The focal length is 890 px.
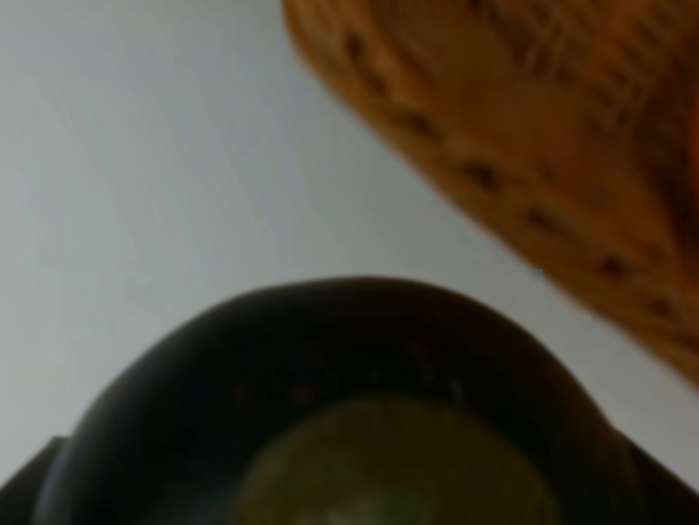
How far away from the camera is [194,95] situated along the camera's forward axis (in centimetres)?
22.4

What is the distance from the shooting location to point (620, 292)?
0.571 ft

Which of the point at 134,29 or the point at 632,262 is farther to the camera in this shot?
the point at 134,29

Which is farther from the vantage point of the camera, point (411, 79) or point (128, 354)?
point (128, 354)

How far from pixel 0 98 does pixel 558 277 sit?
14.2 centimetres

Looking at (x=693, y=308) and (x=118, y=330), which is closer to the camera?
(x=693, y=308)

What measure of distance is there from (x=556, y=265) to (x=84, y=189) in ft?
0.40

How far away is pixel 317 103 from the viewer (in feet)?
0.75

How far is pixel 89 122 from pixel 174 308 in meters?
0.05

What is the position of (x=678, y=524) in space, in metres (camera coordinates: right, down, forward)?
(0.038, 0.030, 0.108)

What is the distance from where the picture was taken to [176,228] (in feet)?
0.75

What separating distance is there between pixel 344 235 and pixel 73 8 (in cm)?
8.8

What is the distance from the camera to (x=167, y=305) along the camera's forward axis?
0.762ft

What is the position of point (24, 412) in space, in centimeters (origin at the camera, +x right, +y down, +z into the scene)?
(-8.6, 4.0, 23.3)

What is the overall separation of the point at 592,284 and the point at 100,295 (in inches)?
4.90

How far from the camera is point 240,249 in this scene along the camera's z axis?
0.762ft

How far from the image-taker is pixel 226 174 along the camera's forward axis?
0.23 metres

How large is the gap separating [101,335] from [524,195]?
0.396ft

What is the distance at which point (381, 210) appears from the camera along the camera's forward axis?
0.23 meters

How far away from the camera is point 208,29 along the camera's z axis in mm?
221

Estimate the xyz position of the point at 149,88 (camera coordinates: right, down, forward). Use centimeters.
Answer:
(-5.0, -4.4, 22.2)
